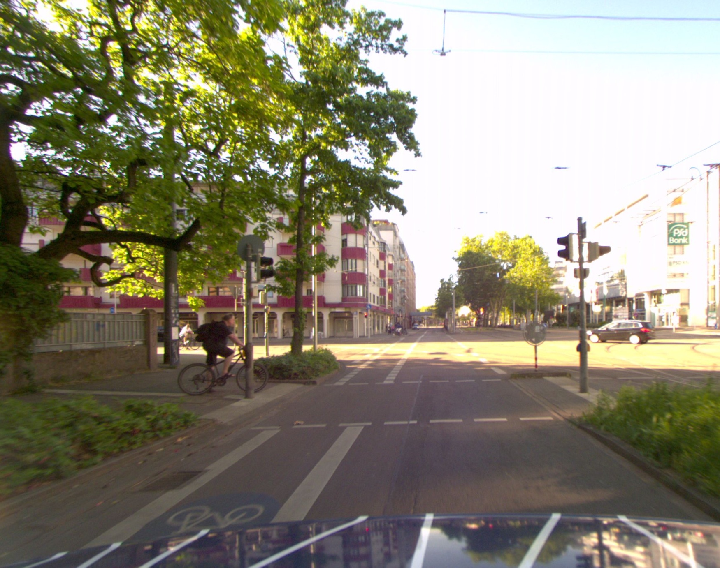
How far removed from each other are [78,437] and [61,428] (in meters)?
0.63

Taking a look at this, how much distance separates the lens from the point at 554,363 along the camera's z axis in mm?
12937

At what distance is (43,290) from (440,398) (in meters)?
8.36

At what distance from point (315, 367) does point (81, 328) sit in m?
5.71

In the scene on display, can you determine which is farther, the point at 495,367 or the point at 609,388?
the point at 495,367

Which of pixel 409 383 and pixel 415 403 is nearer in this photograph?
pixel 415 403

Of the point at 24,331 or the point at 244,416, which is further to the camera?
the point at 24,331

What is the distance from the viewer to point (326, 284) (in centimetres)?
4330

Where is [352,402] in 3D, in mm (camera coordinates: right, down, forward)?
(-104, 2594, 8115)

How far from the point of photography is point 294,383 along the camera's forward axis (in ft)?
34.0

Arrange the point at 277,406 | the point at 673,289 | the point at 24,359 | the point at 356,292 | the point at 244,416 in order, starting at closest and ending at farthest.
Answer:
the point at 244,416 → the point at 277,406 → the point at 24,359 → the point at 356,292 → the point at 673,289

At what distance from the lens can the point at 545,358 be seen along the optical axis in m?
14.6

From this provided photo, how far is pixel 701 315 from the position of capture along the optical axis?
2052 inches

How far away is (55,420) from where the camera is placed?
5.17 metres

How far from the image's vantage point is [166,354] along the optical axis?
573 inches

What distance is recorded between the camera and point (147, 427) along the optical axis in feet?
19.4

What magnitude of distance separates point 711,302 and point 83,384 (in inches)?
2866

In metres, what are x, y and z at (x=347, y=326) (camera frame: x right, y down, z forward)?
(-1.14, 5.36, 47.54)

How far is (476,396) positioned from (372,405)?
2270mm

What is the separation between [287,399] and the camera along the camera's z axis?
8844mm

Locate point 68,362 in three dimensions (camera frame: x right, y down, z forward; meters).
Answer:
(-6.74, 1.96, 10.24)

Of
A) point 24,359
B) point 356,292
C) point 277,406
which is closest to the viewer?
point 277,406

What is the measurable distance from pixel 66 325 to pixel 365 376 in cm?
744
